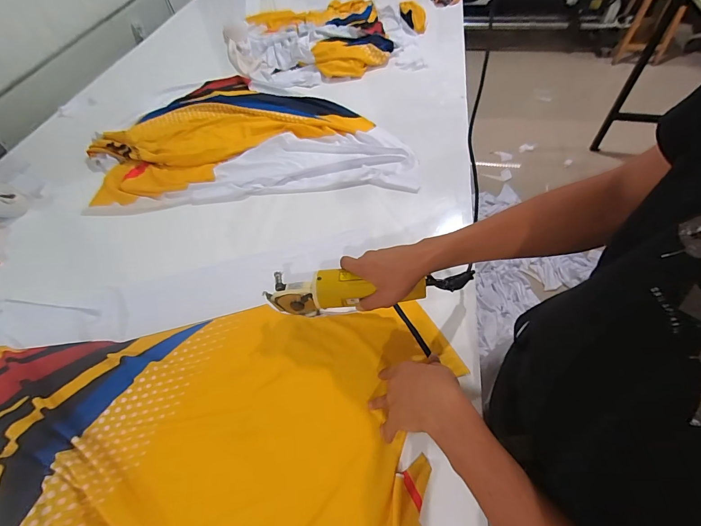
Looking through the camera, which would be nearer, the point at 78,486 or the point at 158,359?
the point at 78,486

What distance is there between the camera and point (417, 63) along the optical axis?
113.6cm

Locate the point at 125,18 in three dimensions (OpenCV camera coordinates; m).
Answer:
(-1.061, -1.154, 1.678)

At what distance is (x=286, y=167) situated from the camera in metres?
0.851

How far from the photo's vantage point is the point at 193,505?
0.456 metres

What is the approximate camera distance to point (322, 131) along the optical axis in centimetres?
92.8

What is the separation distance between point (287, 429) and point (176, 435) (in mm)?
160

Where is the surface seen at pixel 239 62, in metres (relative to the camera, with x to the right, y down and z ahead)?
(-0.382, -0.686, 1.220)

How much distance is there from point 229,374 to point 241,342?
0.178 feet

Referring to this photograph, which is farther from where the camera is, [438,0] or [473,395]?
[438,0]

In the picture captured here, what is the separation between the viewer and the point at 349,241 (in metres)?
0.700

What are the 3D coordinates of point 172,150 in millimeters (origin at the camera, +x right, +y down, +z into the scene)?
(-457, -288, 913)

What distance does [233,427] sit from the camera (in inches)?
20.10

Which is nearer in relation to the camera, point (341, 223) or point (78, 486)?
point (78, 486)

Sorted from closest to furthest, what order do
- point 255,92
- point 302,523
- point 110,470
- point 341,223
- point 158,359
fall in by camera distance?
point 302,523, point 110,470, point 158,359, point 341,223, point 255,92

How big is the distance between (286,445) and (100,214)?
69.6cm

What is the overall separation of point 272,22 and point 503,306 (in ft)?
4.927

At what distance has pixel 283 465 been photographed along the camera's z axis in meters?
0.478

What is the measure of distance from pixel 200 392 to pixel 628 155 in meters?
2.620

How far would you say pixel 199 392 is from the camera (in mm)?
542

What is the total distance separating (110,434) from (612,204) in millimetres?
718

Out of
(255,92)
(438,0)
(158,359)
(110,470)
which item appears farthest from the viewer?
(438,0)

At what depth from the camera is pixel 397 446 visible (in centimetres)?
47.4
